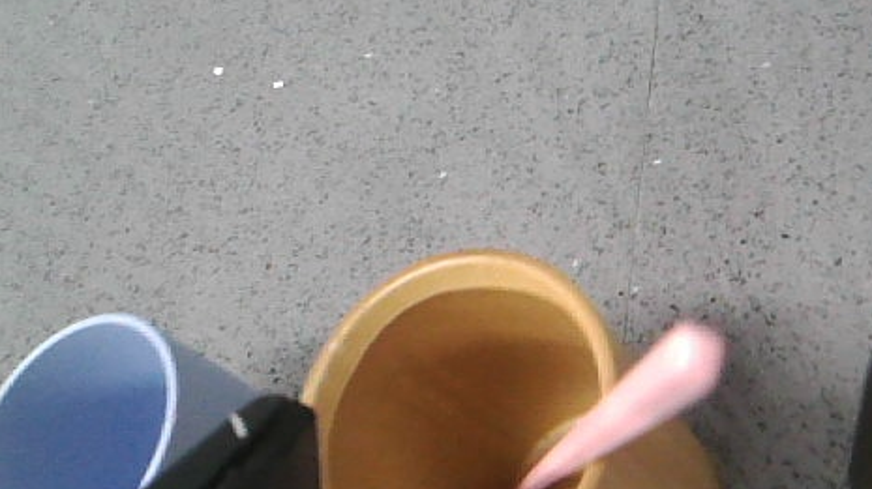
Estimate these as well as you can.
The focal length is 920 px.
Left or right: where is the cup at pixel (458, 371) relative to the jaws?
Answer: To line up with the cup at pixel (458, 371), the gripper must shift left.
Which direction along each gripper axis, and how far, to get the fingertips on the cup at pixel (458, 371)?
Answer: The hand-frame displacement from the fingertips to the cup at pixel (458, 371) is 34 millimetres left, 68 millimetres down and 133 millimetres forward.
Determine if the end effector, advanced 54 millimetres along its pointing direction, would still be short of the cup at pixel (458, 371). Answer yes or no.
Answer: yes
